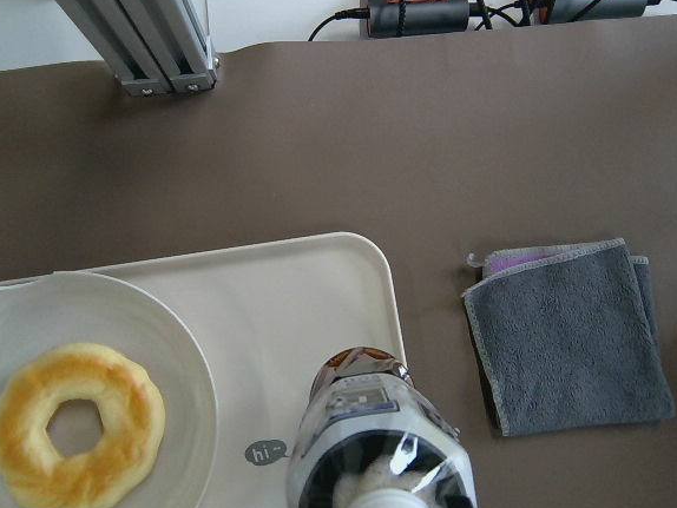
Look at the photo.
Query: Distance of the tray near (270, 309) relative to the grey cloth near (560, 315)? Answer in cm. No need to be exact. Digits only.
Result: 21
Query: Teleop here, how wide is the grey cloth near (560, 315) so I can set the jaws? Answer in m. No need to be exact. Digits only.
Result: 0.13
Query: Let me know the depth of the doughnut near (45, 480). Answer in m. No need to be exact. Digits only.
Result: 0.33
